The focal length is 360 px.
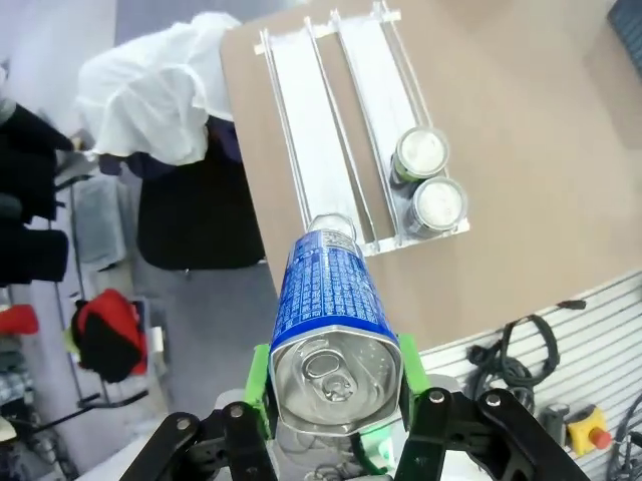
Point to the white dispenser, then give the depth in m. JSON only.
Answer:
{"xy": [311, 130], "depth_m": 0.509}

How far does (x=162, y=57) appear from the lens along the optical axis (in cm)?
72.6

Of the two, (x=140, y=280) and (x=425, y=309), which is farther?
(x=140, y=280)

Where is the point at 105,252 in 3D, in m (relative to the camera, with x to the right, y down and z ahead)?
(-0.978, -0.031, 1.392)

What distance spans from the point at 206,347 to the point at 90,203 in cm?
85.1

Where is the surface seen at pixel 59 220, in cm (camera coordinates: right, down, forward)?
(-134.5, -19.1, 146.5)

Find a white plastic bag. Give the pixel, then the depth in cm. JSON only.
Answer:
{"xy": [162, 90], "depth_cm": 79.5}

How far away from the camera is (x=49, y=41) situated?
5.216 feet

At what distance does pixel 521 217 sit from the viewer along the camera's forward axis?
479mm

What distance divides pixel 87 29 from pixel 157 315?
1807 millimetres

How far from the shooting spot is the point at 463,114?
0.490 m

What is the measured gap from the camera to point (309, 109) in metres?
0.510

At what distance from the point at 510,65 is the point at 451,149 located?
0.194 metres

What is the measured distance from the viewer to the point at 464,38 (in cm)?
48.9

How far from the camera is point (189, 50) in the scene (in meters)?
0.713

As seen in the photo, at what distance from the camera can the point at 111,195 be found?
139.0 cm

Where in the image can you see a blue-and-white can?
[332, 301]

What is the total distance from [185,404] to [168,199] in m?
0.962

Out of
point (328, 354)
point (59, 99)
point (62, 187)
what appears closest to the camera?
point (328, 354)

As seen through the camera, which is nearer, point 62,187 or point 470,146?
point 470,146
